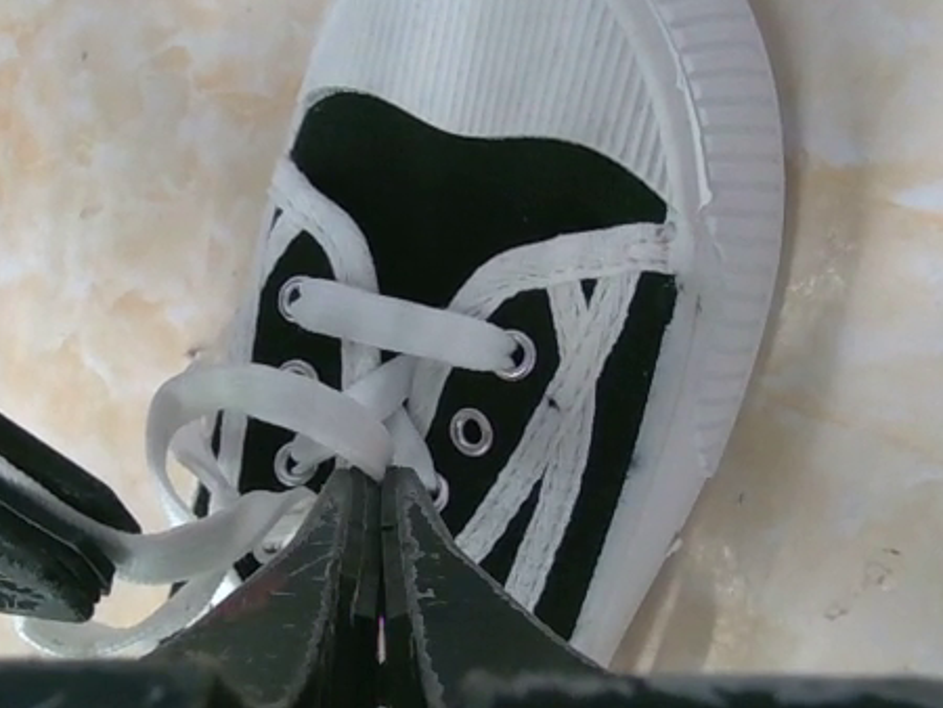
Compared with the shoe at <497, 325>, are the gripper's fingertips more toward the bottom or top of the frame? bottom
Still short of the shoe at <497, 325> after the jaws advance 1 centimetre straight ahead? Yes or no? yes
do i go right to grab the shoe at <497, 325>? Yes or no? yes
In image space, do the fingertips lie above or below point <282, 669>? above
